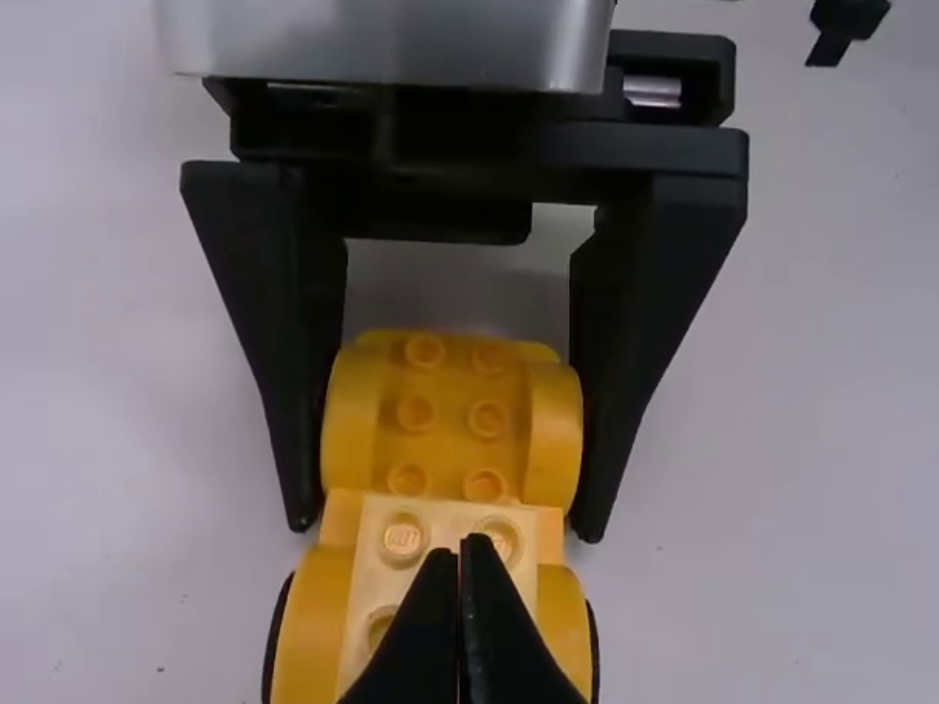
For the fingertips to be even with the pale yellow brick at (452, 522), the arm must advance 1.2 centimeters.
